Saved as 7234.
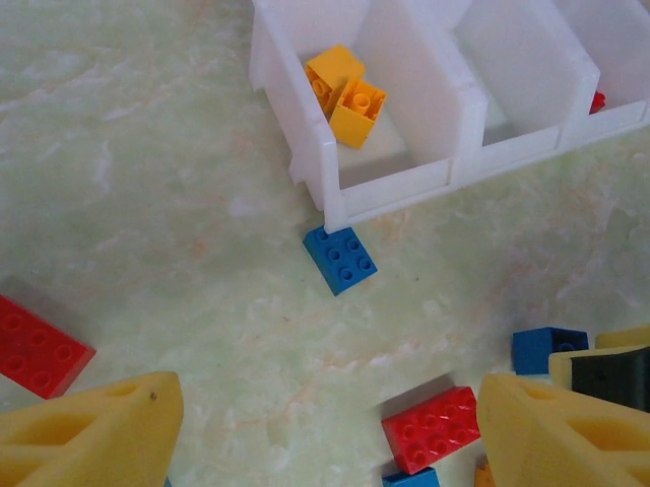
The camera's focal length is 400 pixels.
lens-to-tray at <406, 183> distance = 28.8 cm
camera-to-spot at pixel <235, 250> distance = 28.4 cm
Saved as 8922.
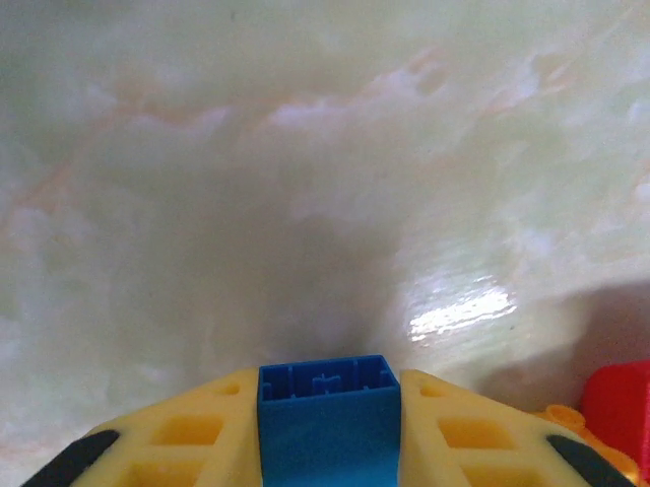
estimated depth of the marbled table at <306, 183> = 9.5 cm
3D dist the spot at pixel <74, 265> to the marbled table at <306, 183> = 5.8 cm
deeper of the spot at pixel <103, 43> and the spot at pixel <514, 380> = the spot at pixel <514, 380>
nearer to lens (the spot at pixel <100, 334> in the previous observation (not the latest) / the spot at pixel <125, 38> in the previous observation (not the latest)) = the spot at pixel <100, 334> in the previous observation (not the latest)
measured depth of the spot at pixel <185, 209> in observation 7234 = 28.5 cm
